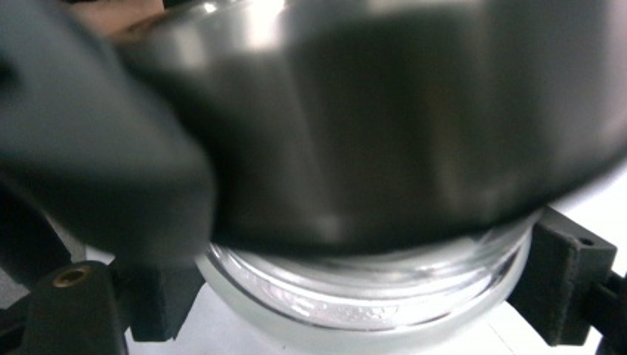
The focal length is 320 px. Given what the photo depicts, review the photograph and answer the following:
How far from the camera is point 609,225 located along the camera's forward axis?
8.41 inches

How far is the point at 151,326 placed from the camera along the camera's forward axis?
0.221ft
